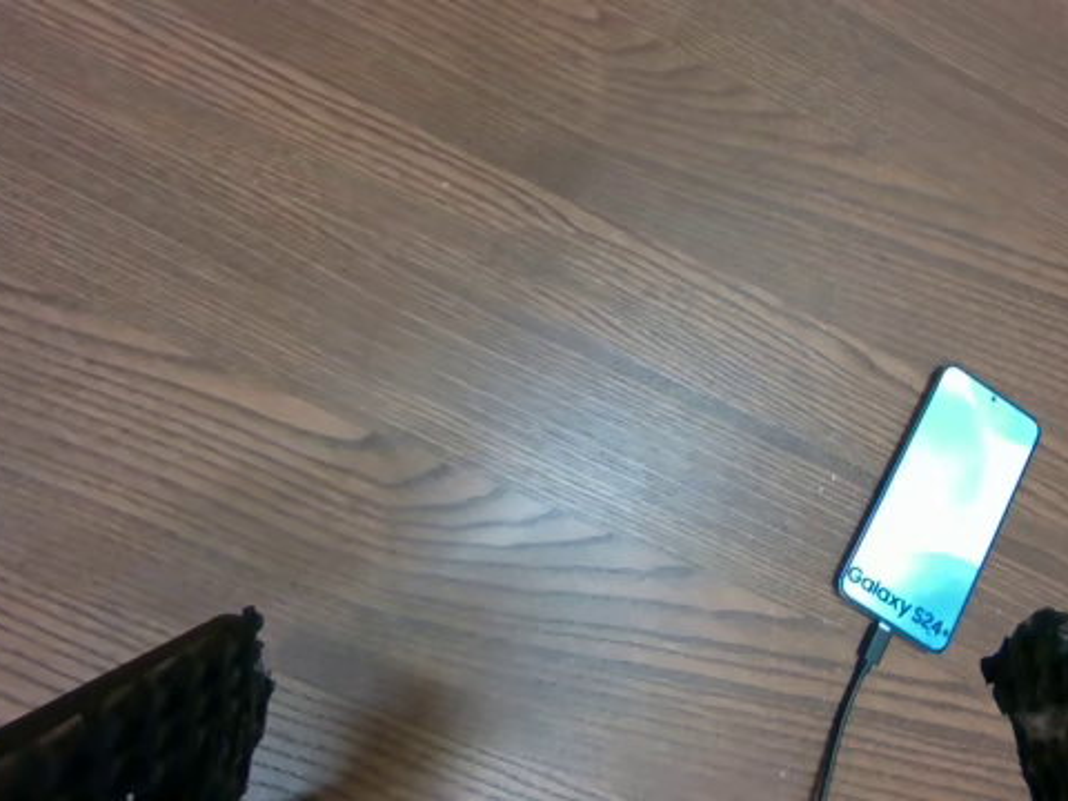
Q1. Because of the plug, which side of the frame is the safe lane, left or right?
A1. left

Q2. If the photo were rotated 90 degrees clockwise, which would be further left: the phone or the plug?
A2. the plug

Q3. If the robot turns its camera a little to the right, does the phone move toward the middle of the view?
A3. yes

